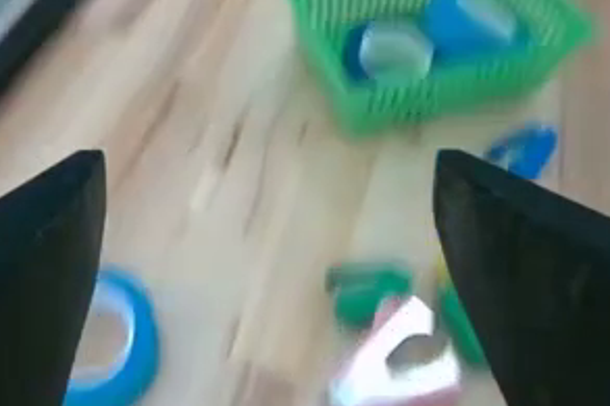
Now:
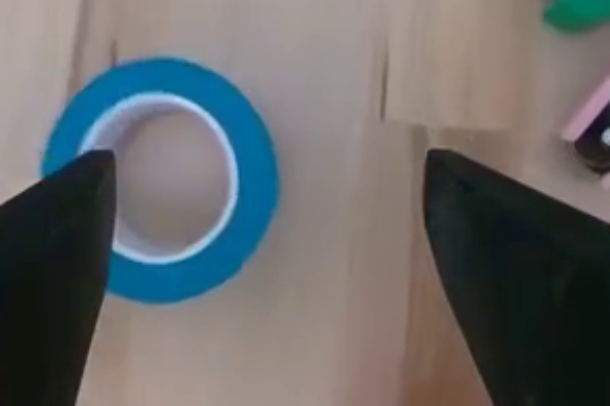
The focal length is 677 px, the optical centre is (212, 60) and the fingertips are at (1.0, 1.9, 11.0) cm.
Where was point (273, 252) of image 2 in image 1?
out of view
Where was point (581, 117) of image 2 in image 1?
[337, 374]
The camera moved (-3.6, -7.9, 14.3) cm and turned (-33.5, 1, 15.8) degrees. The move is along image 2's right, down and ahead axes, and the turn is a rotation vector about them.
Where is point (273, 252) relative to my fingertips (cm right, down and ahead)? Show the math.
Same point in image 1: out of view, so can't triangulate
Estimated depth ≈ 18.7 cm
Right of the camera = (x − centre x) × depth ÷ focal length = (273 − 212) × 18.7 ÷ 677 = 1.7 cm
Down from the camera = (y − centre y) × depth ÷ focal length = (252 − 60) × 18.7 ÷ 677 = 5.3 cm
From the fingertips = (right, down, depth) − fingertips = (1.7, 5.3, 18.7) − (1.0, 1.9, 11.0) = (0.7, 3.4, 7.7) cm
Would closing now pinch that exact spot? no
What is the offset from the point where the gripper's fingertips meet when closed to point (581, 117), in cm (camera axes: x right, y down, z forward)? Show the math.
Same point in image 1: (337, 374)
Lens distortion: small
With the camera's turn undone = (337, 374) rotated by (33.5, -1, -15.8) degrees = (338, -79)
Disparity in x = 338 − 581 = -243 px
Pixels from centre = 338 − 212 = 126 px
Depth = (focal length × move right − pixels from centre × move ahead) ÷ disparity = (677 × (-3.6) − 126 × 14.3) ÷ (-243) = (-2437.2 − 1801.8) ÷ (-243) = -4239 ÷ (-243) = 17.4 cm
Right of the camera = (x − centre x) × depth ÷ focal length = (581 − 212) × 17.4 ÷ 677 = 9.5 cm
Down from the camera = (y − centre y) × depth ÷ focal length = (117 − 60) × 17.4 ÷ 677 = 1.5 cm
From the fingertips = (right, down, depth) − fingertips = (9.5, 1.5, 17.4) − (1.0, 1.9, 11.0) = (8.5, -0.4, 6.4) cm
Would closing now pinch that exact spot? no
